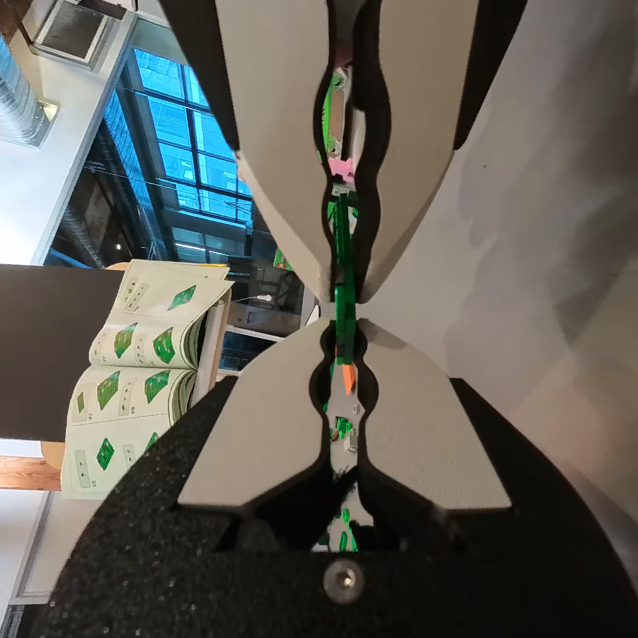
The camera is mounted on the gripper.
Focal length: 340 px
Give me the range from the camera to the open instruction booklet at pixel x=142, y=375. 49.6 cm
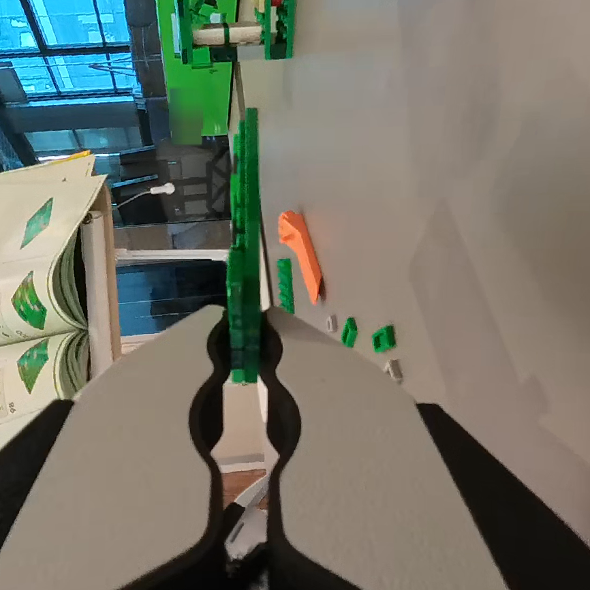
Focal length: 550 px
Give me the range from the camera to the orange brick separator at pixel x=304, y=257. 32.0 cm
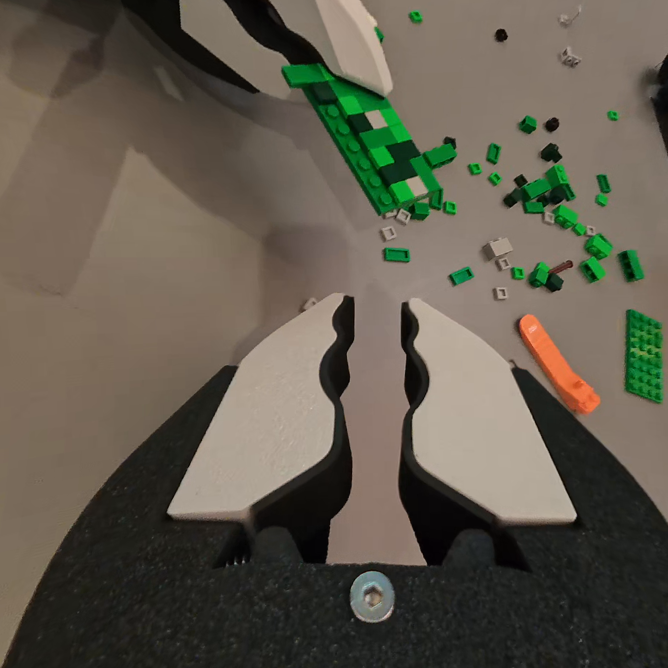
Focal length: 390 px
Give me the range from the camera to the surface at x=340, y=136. 15.0 cm
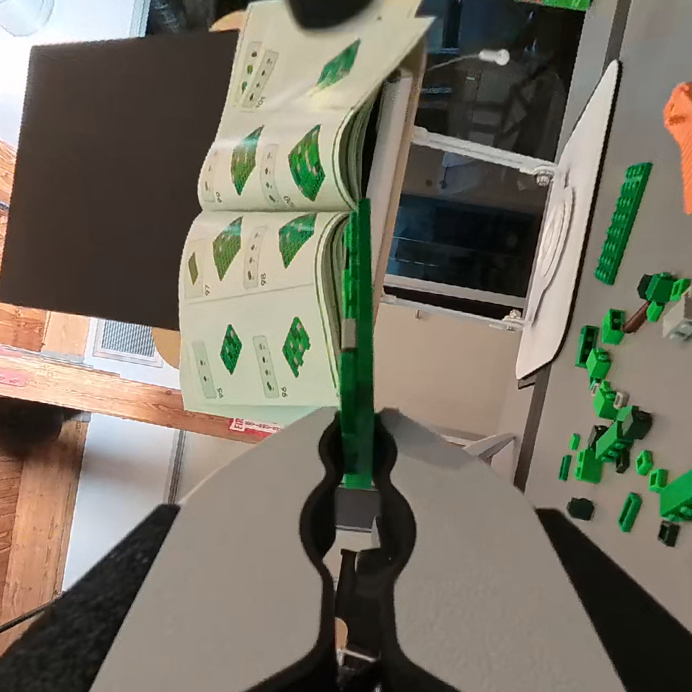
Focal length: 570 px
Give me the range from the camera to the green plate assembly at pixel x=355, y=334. 12.1 cm
